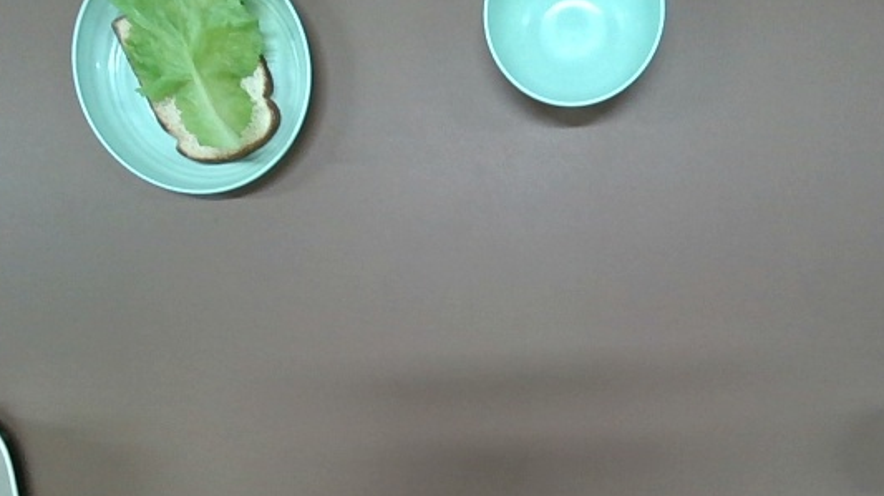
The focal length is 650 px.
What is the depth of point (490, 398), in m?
0.583
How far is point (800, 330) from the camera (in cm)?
56.2
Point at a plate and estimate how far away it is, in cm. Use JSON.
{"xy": [120, 116], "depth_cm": 54.6}
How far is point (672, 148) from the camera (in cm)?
54.2
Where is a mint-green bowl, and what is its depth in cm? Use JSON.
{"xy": [574, 0], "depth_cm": 51.6}
